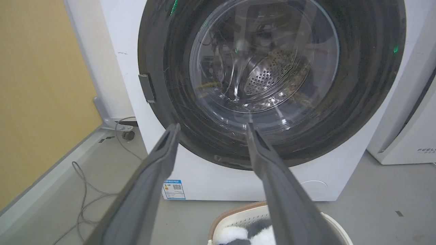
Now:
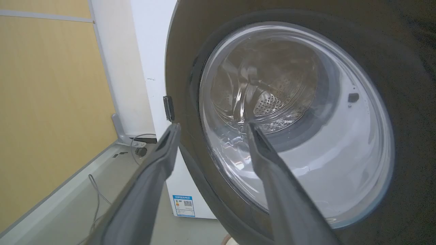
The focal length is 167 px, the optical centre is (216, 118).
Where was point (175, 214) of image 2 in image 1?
[165, 198]
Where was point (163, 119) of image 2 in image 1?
[141, 100]
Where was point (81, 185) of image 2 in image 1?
[67, 173]
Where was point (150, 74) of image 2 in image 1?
[121, 47]
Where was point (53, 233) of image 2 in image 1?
[40, 224]
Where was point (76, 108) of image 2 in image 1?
[50, 91]
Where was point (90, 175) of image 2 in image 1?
[74, 163]
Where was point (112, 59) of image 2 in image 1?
[87, 36]
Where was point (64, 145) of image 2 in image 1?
[42, 132]
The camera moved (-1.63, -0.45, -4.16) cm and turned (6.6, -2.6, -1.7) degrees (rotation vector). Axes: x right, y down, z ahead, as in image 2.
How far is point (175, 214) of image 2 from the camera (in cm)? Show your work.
In image 1: (165, 198)
Lens distortion: small
Corrected for the turn = (165, 198) rotated by (-6.6, 2.6, 1.7) degrees = (167, 220)
Shift in x = 167 - 175 = -8 px, too small to triangulate
Depth by eye ≈ 60.9 cm
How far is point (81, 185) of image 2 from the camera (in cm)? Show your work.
In image 1: (67, 173)
Lens distortion: too large to triangulate
Depth by eye ≈ 82.4 cm
